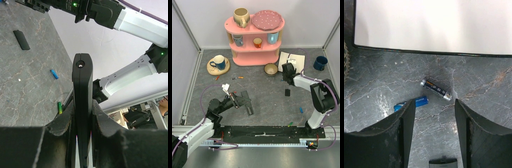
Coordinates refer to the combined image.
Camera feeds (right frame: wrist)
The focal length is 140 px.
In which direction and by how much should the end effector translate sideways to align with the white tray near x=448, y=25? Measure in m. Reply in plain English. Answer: Measured left/right from the fingertips, the white tray near x=448, y=25 sits 0.017 meters right.
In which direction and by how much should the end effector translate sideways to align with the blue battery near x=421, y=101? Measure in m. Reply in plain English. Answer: Measured left/right from the fingertips, the blue battery near x=421, y=101 sits 0.016 meters left.
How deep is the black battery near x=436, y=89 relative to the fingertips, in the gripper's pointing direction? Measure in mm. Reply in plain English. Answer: Measured along the approach axis, the fingertips are short of the black battery near x=436, y=89 by 23 millimeters.
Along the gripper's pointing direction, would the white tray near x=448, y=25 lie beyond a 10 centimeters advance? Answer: No
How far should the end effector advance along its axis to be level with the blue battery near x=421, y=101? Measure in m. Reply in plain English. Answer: The fingertips would come level with the blue battery near x=421, y=101 after a forward move of 0.013 meters.
